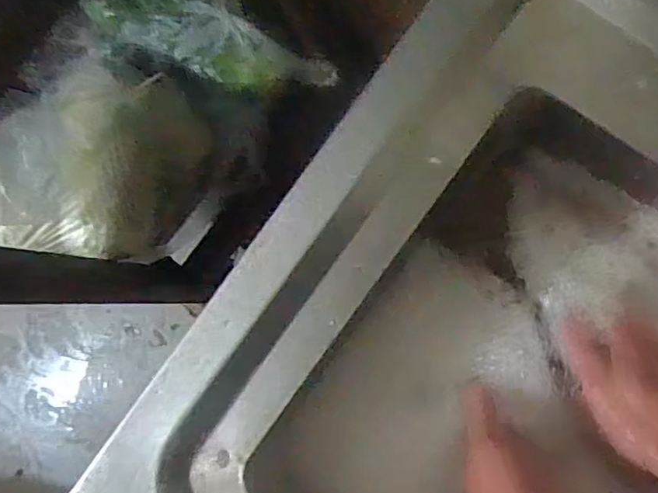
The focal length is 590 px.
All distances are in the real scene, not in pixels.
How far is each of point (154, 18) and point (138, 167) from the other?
21.8 cm

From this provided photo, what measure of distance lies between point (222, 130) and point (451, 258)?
649mm

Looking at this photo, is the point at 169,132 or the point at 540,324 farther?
the point at 169,132

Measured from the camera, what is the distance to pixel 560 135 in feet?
1.502

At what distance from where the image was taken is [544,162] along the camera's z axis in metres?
0.462

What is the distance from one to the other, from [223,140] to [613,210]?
713mm

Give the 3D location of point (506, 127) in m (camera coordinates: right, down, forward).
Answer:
(0.143, -0.095, 0.455)

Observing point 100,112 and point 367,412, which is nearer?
point 367,412

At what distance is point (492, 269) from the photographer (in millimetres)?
449

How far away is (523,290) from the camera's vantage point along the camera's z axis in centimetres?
44.3

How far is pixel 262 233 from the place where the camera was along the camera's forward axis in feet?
1.220

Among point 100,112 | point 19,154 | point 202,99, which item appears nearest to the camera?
point 19,154

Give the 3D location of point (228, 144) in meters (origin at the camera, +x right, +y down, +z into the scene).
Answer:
(-0.166, -0.172, 1.024)

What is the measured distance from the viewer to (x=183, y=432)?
0.384 metres

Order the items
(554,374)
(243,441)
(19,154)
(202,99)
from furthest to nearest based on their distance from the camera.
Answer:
(202,99), (19,154), (554,374), (243,441)

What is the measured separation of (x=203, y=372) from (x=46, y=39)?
2.221ft

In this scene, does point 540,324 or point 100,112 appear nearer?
point 540,324

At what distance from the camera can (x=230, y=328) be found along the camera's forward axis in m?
0.378

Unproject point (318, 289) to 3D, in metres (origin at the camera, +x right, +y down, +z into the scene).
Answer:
(-0.006, 0.027, 0.374)

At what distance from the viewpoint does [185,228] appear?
1051 millimetres

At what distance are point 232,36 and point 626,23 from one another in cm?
65.5

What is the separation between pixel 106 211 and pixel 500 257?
62.1cm

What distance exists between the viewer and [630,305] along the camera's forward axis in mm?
423
